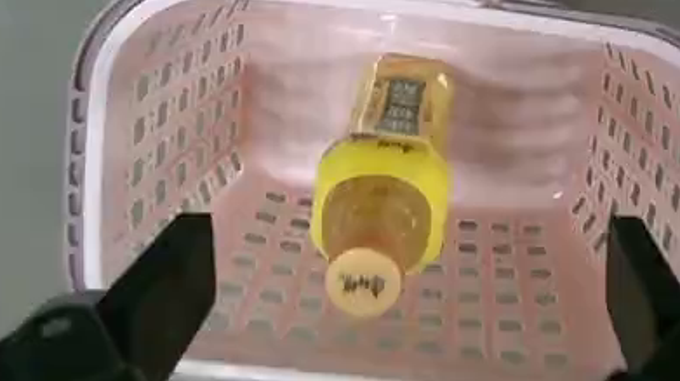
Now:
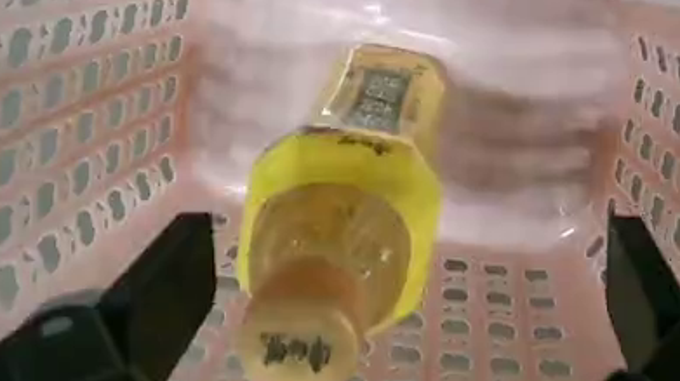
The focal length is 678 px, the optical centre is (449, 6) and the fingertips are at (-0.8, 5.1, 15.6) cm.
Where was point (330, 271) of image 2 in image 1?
[377, 234]
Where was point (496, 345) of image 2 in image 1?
[500, 283]
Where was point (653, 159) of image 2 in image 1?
[616, 136]
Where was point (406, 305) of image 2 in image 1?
[430, 256]
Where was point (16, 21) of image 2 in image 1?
[141, 70]
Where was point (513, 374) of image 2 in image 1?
[514, 304]
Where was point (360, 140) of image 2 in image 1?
[392, 142]
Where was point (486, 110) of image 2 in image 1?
[487, 100]
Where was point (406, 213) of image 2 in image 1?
[426, 192]
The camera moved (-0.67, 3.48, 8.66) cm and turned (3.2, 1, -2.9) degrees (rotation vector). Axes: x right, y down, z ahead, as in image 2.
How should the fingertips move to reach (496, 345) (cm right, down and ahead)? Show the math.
Match in image 1: (500, 283)
Lens distortion: small
Corrected for the turn = (500, 283) rotated by (-3.2, -1, 2.9) degrees = (474, 330)
Shift in x = 474 - 496 = -22 px
Pixels from centre = 474 - 449 = 25 px
Depth = (focal length × move right - pixels from centre × move ahead) / shift = (678 × (-0.67) - 25 × 8.66) / (-22) = (-454.26 - 216.5) / (-22) = -670.76 / (-22) = 30.5 cm
Right of the camera ≈ 2.1 cm
Down from the camera ≈ 15.4 cm
Offset = (right, down, depth) - fingertips = (2.1, 15.4, 30.5) - (-0.8, 5.1, 15.6) = (2.9, 10.3, 14.9) cm
Between the fingers? no
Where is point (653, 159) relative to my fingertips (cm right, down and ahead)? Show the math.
Match in image 1: (616, 136)
Lens distortion: small
Corrected for the turn = (616, 136) rotated by (-3.2, -1, 2.9) degrees = (598, 183)
Shift in x = 598 - 653 = -55 px
Pixels from centre = 598 - 449 = 149 px
Depth = (focal length × move right - pixels from centre × move ahead) / shift = (678 × (-0.67) - 149 × 8.66) / (-55) = (-454.26 - 1290.34) / (-55) = -1744.6 / (-55) = 31.7 cm
Right of the camera = (x - centre x) × depth / focal length = (653 - 449) × 31.7 / 678 = 9.5 cm
Down from the camera = (y - centre y) × depth / focal length = (159 - 6) × 31.7 / 678 = 7.2 cm
Offset = (right, down, depth) - fingertips = (9.5, 7.2, 31.7) - (-0.8, 5.1, 15.6) = (10.3, 2.1, 16.1) cm
Between the fingers? no
